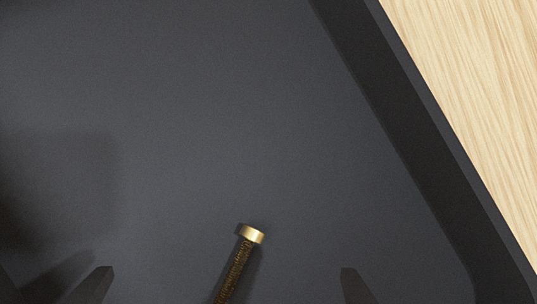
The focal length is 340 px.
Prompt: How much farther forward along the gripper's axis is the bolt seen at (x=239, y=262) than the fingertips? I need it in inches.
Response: Around 1.1in to go.

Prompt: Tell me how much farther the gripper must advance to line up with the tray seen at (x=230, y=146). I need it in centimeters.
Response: Roughly 5.6cm.

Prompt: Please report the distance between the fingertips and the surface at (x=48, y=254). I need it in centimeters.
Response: The surface at (x=48, y=254) is 6.8cm away.

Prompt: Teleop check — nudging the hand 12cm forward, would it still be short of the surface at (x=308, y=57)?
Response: nope

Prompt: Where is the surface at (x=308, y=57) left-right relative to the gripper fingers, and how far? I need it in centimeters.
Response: 2.9cm to the right.

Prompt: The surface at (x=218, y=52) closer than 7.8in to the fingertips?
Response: yep

